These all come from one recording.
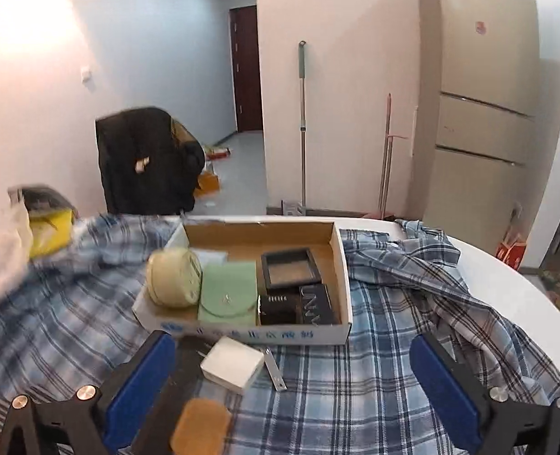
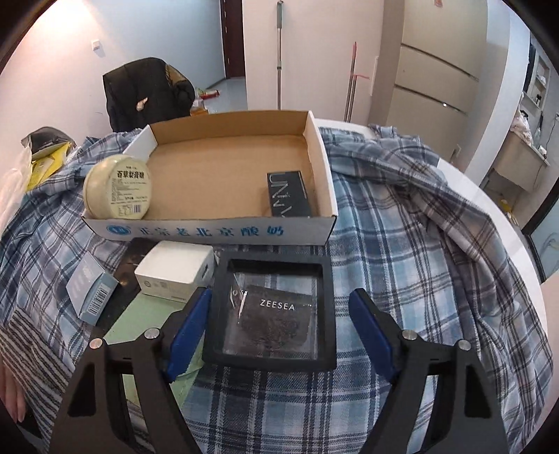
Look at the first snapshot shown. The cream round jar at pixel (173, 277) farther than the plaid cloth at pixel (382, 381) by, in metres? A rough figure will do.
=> The distance from the camera to the cream round jar at pixel (173, 277) minus the distance to the plaid cloth at pixel (382, 381) comes out to 0.06 metres.
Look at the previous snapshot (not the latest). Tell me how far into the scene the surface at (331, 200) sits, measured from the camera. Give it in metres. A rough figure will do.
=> The surface at (331, 200) has a depth from the camera of 1.85 metres.
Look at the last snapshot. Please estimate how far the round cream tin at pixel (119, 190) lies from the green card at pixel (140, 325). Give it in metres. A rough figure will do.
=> The real-world distance between the round cream tin at pixel (119, 190) and the green card at pixel (140, 325) is approximately 0.12 metres.
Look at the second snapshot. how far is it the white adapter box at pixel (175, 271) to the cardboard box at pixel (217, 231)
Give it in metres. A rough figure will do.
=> The estimated distance from the cardboard box at pixel (217, 231) to the white adapter box at pixel (175, 271) is 0.05 metres.
